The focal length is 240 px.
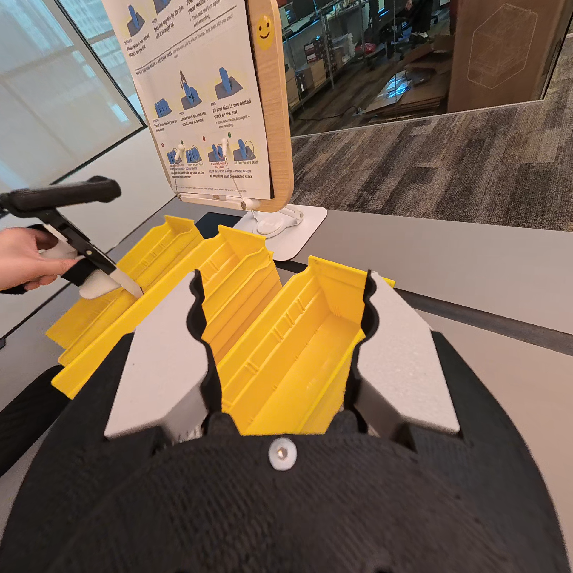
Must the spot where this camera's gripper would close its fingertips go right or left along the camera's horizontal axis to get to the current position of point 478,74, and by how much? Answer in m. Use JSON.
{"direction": "right", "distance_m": 1.418}

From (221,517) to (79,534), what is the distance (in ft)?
0.077

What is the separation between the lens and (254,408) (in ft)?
0.941

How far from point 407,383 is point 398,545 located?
36 mm

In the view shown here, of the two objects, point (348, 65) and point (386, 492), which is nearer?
point (386, 492)

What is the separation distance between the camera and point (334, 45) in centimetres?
367.8

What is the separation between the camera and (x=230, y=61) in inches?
10.85

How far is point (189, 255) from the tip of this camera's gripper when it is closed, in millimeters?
243

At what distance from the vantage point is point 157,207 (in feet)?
9.560

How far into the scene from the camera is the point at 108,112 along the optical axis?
240.6cm

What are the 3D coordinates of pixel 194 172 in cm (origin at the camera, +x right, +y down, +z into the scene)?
(-16.2, -20.1, 42.2)

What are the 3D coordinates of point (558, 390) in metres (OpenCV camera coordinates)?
(0.249, 0.096, 0.220)

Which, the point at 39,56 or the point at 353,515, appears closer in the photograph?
the point at 353,515

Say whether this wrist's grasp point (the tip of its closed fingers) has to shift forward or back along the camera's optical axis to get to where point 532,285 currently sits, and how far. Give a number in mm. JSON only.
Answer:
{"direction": "forward", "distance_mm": 131}

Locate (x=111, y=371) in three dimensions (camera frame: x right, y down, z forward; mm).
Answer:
(-53, 25, 72)

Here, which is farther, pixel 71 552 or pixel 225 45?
pixel 225 45

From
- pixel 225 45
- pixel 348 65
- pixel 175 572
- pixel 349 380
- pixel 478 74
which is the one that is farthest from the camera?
pixel 348 65

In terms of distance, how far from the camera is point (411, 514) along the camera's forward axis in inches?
1.66

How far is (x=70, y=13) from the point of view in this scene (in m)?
2.064

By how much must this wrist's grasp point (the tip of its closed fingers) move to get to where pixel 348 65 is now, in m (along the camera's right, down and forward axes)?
(1.098, -3.893, 4.102)

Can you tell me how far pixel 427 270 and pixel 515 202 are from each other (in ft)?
4.536

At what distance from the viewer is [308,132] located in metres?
2.976

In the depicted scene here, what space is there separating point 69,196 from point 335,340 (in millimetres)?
396

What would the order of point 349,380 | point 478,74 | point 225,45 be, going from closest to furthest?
1. point 349,380
2. point 225,45
3. point 478,74

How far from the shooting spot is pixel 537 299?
0.896ft

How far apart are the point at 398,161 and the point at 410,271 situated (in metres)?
1.891
